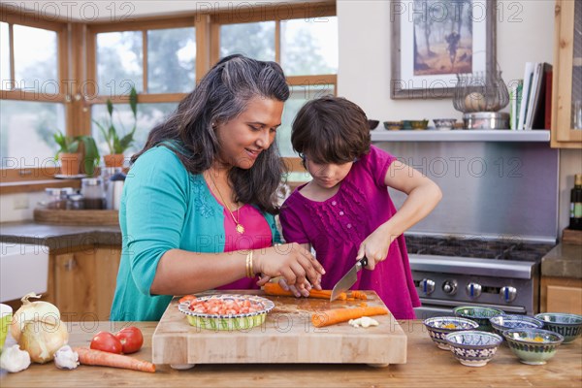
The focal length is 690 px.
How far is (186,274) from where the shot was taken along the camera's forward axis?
1.63m

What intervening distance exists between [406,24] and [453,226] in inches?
43.3

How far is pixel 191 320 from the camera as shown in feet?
4.88

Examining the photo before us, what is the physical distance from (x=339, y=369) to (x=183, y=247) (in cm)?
56

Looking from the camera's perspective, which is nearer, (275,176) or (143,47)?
(275,176)

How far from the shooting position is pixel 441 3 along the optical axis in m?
3.57

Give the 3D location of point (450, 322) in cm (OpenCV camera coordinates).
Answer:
(38, 30, 164)

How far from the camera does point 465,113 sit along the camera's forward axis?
341 centimetres

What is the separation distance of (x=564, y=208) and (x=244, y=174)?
210 centimetres

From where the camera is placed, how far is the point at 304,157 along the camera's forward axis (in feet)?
6.96

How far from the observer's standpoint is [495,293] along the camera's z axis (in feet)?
9.72

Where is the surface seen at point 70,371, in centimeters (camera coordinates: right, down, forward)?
(-46, 37, 145)

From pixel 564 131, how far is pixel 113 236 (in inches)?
88.8

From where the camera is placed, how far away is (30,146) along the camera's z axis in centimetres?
421

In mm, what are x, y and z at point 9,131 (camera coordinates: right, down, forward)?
(-1656, -368, 4082)

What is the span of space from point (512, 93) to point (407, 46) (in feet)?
2.04

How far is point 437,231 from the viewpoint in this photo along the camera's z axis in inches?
147

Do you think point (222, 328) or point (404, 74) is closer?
point (222, 328)

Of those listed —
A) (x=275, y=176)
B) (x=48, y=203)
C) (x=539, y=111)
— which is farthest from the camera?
(x=48, y=203)

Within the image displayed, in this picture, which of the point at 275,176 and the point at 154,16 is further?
the point at 154,16

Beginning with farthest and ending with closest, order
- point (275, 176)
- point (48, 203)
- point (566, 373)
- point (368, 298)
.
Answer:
point (48, 203) → point (275, 176) → point (368, 298) → point (566, 373)

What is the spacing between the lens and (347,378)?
142 centimetres

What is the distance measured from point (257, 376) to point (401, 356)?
301 millimetres
